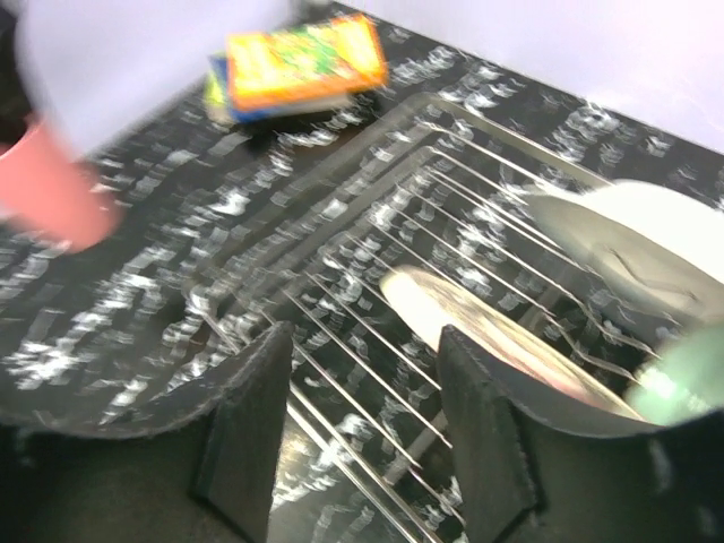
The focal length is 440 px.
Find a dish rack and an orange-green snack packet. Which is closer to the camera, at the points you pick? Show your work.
Dish rack: pixel (423, 192), depth ~ 52.6 cm
Orange-green snack packet: pixel (333, 57), depth ~ 58.7 cm
Compare the depths: 52.6 < 58.7
Closer to the camera: dish rack
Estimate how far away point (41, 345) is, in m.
0.469
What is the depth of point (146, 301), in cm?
48.4
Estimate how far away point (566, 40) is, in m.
0.549
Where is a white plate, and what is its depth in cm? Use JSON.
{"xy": [428, 302], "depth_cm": 23.2}
